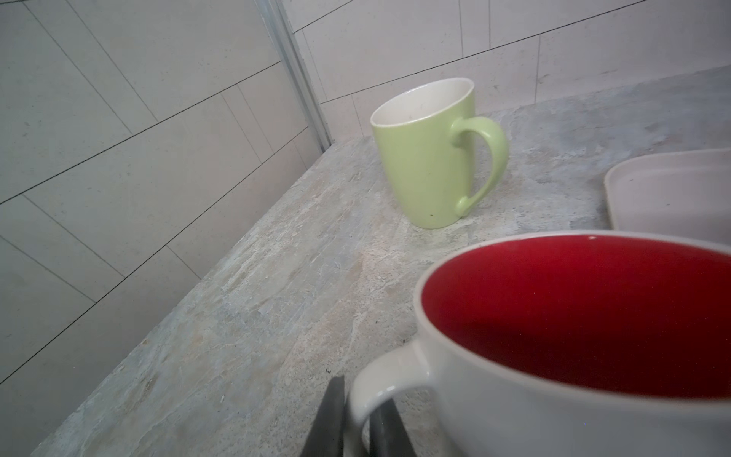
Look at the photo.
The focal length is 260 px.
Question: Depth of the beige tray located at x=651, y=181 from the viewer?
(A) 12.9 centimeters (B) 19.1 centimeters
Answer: B

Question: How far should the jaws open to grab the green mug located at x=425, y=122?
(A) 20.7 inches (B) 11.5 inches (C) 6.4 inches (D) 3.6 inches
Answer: D

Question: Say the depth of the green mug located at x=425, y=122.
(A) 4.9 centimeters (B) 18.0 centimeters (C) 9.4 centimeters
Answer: B

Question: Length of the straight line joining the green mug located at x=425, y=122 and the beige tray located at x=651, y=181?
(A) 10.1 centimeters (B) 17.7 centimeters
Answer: B

